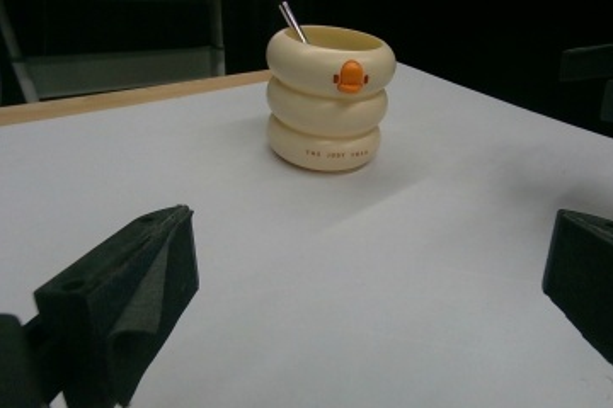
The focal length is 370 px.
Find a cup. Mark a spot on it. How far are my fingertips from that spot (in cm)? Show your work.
Where the fingertips would meet: at (365, 225), depth ≈ 11.2 cm
Cup: at (332, 72), depth ≈ 25.5 cm
Forward = object depth − fingertip depth = 25.5 − 11.2 = 14.3 cm
Right of the fingertips ≈ -0.9 cm
Down from the fingertips ≈ -9.8 cm
Straight-line distance = √(forward² + right² + down²) = √(14.3² + (-0.9)² + (-9.8)²) = 17.4 cm
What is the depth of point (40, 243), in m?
0.213
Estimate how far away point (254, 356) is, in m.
0.172
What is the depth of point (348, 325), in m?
0.192
